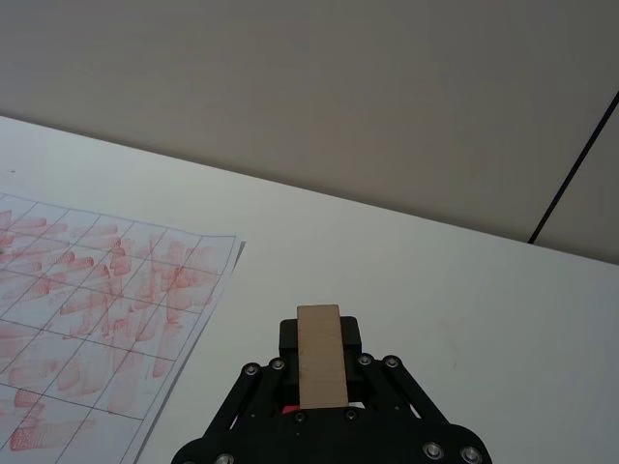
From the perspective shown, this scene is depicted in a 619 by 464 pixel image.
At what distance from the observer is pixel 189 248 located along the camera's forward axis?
1.039ft

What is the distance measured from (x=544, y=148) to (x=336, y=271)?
18.4cm

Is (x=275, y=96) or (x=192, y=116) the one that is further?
(x=192, y=116)

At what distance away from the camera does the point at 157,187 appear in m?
0.364

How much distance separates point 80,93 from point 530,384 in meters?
0.504

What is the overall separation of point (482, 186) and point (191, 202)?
0.851 feet

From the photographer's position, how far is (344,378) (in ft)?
0.462

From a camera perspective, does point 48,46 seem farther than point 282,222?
Yes

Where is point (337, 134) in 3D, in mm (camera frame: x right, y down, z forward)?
(25, -89, 345)

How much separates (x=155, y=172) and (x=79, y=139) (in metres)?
0.105

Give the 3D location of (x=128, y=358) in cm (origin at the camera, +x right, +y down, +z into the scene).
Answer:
(-12.0, 8.4, 25.1)

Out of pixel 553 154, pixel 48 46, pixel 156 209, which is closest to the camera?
pixel 553 154

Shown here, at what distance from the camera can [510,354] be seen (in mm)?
262

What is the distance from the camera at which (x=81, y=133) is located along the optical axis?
458 millimetres

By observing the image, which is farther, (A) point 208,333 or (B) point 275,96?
(B) point 275,96

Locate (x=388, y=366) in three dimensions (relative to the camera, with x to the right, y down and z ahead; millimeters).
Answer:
(29, 50, 141)

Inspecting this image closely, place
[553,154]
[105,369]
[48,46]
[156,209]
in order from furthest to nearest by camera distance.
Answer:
[48,46] > [156,209] > [553,154] > [105,369]

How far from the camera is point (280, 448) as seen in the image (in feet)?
0.332

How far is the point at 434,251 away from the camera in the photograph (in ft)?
1.050

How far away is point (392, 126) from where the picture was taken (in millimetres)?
321

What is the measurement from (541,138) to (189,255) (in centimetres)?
28.8

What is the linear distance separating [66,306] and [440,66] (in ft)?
1.066

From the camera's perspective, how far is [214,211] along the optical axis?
1.136 feet
